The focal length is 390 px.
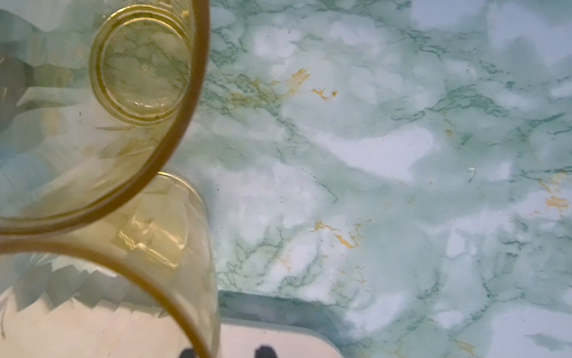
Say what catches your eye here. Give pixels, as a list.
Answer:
- tall amber glass (47, 246)

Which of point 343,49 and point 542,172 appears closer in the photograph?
point 343,49

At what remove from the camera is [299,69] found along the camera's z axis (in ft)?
0.708

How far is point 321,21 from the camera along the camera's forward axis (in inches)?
8.37

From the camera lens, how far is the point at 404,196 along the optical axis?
23.8cm

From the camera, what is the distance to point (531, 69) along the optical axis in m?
0.235

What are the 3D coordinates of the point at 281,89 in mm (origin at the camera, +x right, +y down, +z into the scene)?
(-3, -48, 216)

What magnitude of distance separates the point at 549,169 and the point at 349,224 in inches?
4.55

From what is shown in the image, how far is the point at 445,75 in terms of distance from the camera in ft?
0.749

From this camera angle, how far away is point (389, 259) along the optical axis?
9.62 inches

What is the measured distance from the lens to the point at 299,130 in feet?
0.729

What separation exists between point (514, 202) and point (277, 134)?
5.51 inches

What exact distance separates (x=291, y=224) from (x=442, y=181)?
0.088m

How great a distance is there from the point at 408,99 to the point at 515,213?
89 millimetres

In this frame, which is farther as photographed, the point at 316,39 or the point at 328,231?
the point at 328,231

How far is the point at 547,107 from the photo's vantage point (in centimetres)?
24.0

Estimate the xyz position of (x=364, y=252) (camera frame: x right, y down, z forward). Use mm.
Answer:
(44, 39, 241)

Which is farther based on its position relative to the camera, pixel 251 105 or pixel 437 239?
pixel 437 239
